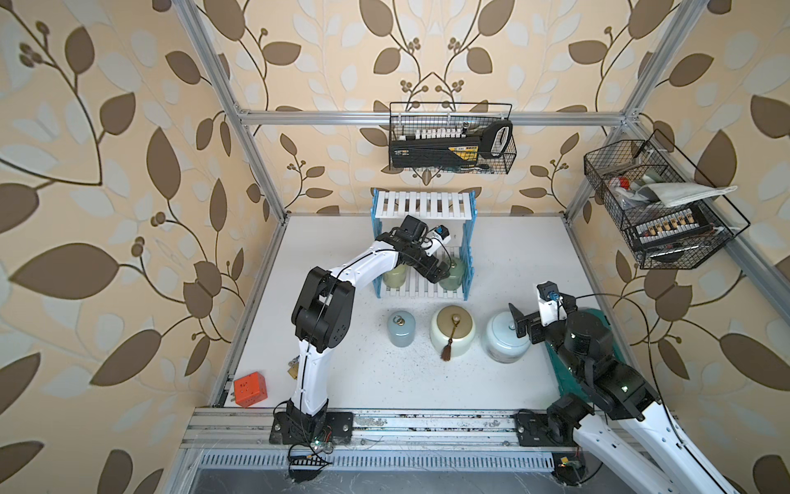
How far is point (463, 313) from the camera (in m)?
0.848
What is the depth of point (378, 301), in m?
0.988
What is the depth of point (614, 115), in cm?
92.8
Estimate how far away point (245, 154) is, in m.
1.017
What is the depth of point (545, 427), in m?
0.739
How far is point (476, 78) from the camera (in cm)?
85.8
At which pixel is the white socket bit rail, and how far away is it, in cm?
(420, 134), 84.5 cm
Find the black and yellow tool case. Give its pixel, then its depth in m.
(494, 143), 0.884 m
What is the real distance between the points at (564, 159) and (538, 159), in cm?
9.2
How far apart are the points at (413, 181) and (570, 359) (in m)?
0.783
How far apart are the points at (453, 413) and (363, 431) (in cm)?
23.3
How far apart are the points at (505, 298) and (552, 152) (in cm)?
53.1
